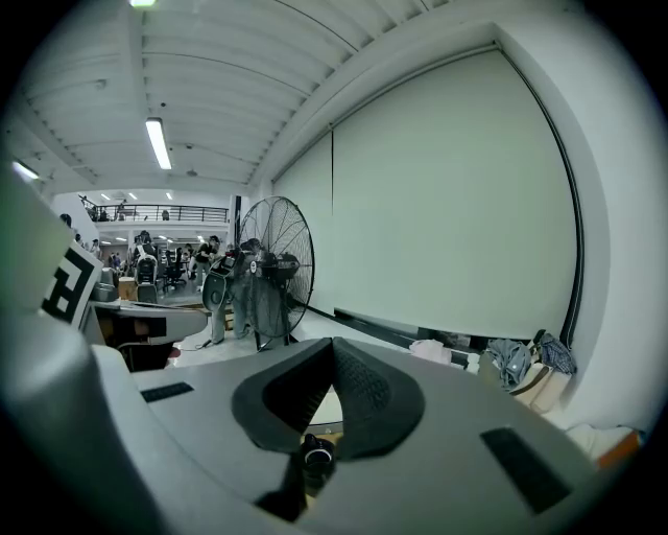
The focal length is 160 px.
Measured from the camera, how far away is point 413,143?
87.5 centimetres

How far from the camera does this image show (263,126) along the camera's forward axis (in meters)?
1.710

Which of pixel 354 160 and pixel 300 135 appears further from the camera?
pixel 300 135

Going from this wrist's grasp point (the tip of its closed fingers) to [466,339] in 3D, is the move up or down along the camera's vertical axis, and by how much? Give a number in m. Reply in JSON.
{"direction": "down", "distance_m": 0.496}

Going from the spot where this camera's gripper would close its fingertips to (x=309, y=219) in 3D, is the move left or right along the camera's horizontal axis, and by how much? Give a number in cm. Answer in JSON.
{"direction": "left", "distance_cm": 29.3}

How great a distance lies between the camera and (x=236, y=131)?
1670 millimetres

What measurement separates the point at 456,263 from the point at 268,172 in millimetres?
3096

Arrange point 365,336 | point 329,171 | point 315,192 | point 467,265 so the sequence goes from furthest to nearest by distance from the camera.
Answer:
point 315,192
point 329,171
point 365,336
point 467,265

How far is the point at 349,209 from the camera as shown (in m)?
1.367

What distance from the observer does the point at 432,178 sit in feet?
2.717

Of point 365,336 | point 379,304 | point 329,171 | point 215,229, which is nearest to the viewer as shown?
point 379,304

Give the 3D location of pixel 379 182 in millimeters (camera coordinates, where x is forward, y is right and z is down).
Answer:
(1117, 349, -650)

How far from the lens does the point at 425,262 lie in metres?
0.920

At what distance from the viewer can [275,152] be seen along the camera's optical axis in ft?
6.955

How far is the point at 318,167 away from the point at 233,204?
768.4 centimetres

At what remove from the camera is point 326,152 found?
1.562 metres

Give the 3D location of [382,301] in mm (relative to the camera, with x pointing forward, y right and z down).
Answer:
(1166, 369, 273)

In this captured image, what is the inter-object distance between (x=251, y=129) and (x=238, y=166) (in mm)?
1199

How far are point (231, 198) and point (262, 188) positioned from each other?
20.505 ft

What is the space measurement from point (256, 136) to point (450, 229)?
2820mm

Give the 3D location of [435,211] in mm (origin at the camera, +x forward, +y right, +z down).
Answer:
(845, 622, -334)

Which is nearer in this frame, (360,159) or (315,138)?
(360,159)

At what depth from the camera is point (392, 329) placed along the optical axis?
1.351 meters

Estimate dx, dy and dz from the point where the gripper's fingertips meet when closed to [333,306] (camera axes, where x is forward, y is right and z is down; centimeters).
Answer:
(148.6, -0.3, 36.7)

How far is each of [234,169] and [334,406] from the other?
403.1 centimetres

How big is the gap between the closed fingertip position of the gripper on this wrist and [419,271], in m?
1.014
